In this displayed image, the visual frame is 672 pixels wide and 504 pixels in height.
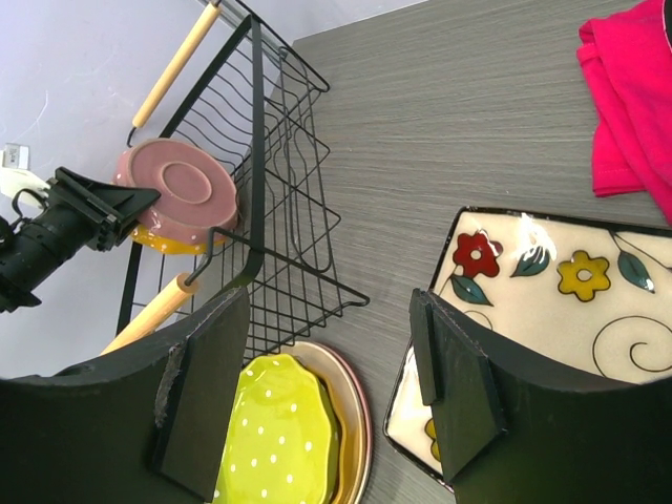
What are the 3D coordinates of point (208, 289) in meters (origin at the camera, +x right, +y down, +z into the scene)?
(-0.216, 0.063, 0.687)

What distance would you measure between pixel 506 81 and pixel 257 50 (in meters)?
0.302

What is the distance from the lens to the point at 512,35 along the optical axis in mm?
439

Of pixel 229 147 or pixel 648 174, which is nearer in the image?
pixel 648 174

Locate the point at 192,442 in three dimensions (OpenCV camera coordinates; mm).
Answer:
(-34, 44, 95)

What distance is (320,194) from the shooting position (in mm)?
567

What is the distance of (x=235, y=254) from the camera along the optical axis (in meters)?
0.661

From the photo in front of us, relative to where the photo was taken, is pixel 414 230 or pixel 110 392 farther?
pixel 414 230

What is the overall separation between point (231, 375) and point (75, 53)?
0.700m

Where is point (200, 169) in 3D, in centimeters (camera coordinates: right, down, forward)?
(-21.8, -13.0, 65.0)

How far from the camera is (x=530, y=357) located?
86mm

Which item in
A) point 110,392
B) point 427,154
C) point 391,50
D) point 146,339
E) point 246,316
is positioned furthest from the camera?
point 391,50

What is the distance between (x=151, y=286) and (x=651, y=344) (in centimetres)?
74.2

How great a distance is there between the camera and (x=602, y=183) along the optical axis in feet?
1.068

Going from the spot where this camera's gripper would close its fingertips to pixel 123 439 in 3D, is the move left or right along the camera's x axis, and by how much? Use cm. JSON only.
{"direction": "left", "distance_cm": 3.1}

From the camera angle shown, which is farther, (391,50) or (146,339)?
(391,50)

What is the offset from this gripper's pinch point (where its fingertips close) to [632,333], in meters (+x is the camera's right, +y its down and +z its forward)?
(0.186, 0.033, 0.104)

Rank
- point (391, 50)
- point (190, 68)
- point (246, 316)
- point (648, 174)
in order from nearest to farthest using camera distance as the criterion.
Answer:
point (246, 316), point (648, 174), point (391, 50), point (190, 68)

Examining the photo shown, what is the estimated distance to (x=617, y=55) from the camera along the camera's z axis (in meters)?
0.334

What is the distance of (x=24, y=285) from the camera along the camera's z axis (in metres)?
0.433

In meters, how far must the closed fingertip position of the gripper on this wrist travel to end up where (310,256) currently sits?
0.394

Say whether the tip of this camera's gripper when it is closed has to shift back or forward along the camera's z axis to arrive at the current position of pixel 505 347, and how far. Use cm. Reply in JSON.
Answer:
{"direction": "back", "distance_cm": 5.7}

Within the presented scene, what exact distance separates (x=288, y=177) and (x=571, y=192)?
0.364 m

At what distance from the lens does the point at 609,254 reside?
272 mm

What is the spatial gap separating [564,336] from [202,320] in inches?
10.21

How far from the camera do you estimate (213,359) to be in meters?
0.109

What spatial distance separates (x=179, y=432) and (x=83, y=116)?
28.04 inches
